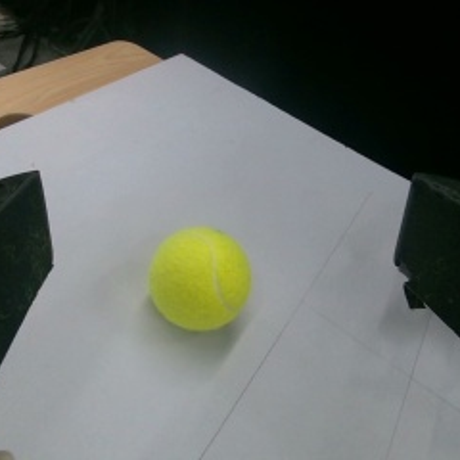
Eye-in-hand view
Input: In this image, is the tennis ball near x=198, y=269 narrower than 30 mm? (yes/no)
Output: no
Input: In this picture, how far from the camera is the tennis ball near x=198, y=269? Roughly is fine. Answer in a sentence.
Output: The range from the camera to the tennis ball near x=198, y=269 is 241 mm.
